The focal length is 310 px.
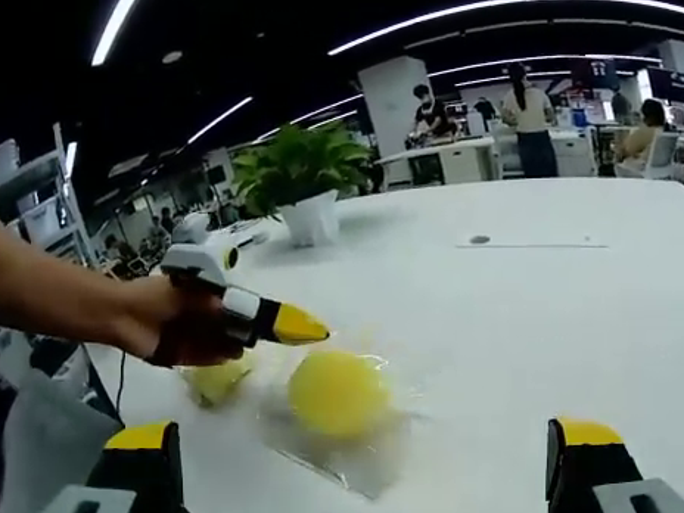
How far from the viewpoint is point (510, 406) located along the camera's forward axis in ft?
0.696

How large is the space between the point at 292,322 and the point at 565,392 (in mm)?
255

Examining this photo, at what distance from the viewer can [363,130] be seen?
221.67 inches

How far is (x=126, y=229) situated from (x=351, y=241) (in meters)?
6.318

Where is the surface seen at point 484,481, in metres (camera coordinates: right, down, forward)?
(0.100, 0.158, 0.160)

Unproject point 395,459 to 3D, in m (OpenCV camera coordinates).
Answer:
(0.041, 0.160, 0.205)

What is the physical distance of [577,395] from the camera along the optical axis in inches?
7.42

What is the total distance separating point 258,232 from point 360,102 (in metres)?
5.048

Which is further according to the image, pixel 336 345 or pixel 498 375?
pixel 336 345

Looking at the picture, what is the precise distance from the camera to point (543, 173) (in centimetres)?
216.7

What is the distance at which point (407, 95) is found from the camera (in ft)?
16.060

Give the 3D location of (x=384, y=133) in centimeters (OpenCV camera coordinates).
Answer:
(73.1, -226.5, 533.2)

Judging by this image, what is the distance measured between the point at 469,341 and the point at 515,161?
302.9cm

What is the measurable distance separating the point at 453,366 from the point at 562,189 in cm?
74.2

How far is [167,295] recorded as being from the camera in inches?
10.38

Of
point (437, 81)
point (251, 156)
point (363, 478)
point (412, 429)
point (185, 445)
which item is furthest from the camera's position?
point (437, 81)

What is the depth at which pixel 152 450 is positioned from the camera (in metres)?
0.070

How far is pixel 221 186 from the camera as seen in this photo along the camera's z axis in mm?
5566

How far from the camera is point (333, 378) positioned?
24.0 centimetres

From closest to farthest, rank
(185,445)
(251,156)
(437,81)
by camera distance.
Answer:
1. (185,445)
2. (251,156)
3. (437,81)

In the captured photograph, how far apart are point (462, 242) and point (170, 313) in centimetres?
50.7

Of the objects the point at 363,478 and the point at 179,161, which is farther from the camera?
the point at 179,161

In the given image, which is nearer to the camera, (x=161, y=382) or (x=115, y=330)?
(x=115, y=330)
